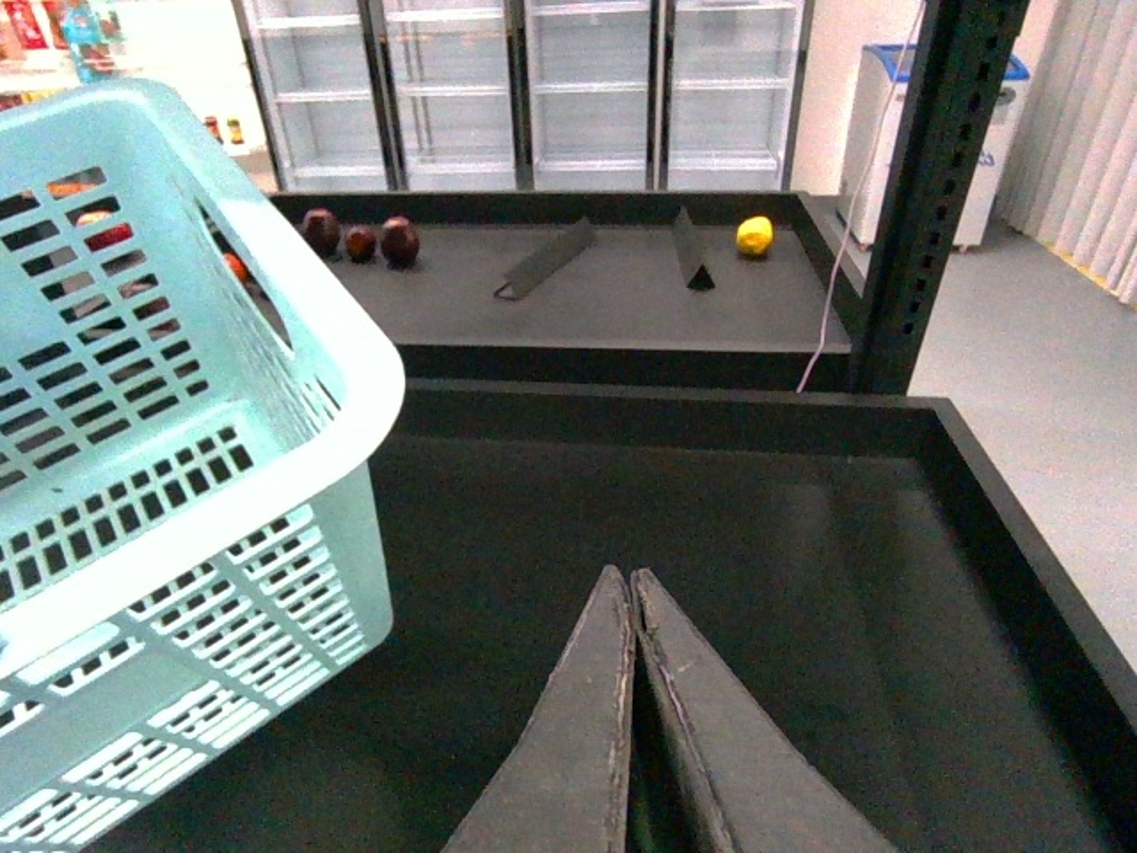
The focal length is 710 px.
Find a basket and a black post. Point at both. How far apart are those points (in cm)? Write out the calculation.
Basket: pixel (178, 445), depth ≈ 42.6 cm
Black post: pixel (933, 178), depth ≈ 68.7 cm
Difference across the image ≈ 64.7 cm
Depth difference = 68.7 - 42.6 = 26.1 cm
Distance = √(difference across the image² + depth difference²) = √(64.7² + 26.1²) = 69.8 cm
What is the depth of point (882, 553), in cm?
68.0
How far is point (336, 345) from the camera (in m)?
0.22
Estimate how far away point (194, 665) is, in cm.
23.9
